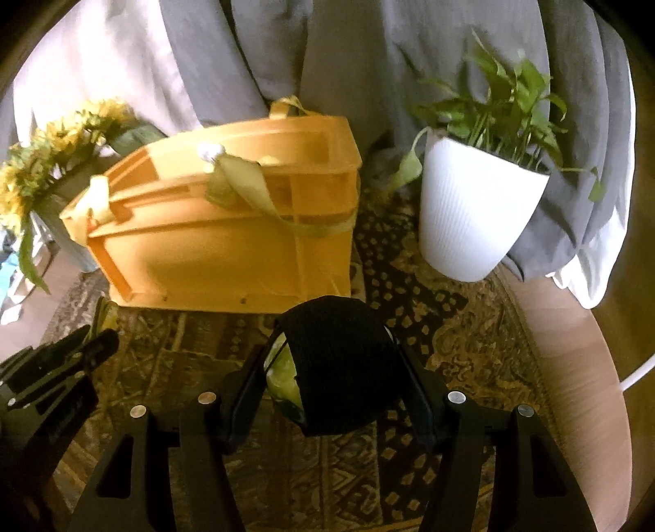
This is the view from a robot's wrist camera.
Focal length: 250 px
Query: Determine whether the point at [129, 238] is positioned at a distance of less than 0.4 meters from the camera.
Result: Yes.
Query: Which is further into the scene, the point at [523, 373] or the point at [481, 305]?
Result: point at [481, 305]
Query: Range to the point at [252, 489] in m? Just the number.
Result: 0.124
